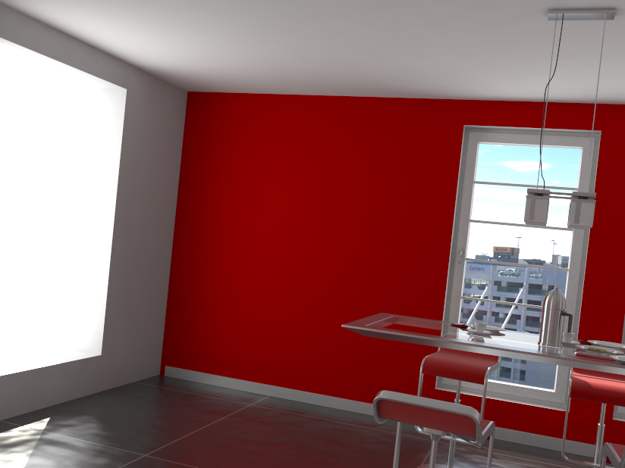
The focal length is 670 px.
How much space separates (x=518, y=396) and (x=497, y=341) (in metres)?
2.32

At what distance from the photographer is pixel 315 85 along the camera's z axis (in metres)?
5.39

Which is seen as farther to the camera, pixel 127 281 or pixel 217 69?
pixel 127 281

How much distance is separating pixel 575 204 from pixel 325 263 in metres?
2.81

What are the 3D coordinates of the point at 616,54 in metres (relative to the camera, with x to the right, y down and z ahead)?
(1.72, -1.01, 3.83)

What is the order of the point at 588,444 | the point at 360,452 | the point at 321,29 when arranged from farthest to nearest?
the point at 588,444 → the point at 360,452 → the point at 321,29

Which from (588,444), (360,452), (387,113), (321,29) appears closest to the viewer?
(321,29)

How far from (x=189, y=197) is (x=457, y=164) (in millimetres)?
2401

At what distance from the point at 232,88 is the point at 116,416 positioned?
2869 mm

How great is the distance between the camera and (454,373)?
156 inches

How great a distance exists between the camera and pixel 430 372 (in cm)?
402

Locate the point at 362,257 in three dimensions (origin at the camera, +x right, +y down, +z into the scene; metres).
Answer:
(0.42, 0.19, 5.54)

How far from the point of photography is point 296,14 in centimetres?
372

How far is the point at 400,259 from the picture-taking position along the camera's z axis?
5438 mm

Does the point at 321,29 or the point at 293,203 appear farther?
the point at 293,203

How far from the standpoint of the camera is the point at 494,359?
4.19m

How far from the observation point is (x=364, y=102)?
5.59m

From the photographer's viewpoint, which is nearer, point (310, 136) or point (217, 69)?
point (217, 69)

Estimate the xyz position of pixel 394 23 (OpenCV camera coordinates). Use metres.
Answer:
(0.44, -1.14, 3.70)

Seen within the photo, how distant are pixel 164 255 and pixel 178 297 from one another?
41 centimetres

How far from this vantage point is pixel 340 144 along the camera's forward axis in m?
5.65

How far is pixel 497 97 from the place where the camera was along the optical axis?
513 centimetres

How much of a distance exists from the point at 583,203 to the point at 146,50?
3208 mm
